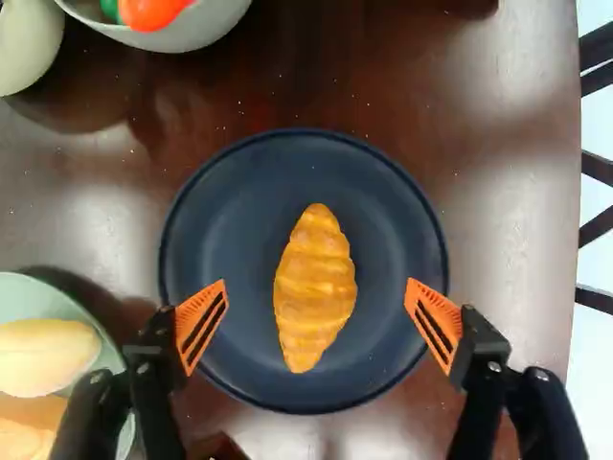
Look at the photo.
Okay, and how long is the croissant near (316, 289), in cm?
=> 13.6
